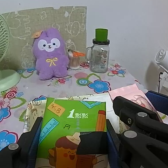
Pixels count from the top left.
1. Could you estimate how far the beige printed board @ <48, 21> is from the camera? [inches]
22.7 inches
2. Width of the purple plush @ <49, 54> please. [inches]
5.2 inches
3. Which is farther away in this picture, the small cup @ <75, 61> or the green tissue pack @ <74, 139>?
The small cup
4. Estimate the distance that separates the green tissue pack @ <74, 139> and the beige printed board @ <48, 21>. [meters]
0.597 meters
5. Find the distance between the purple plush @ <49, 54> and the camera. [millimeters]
536 millimeters
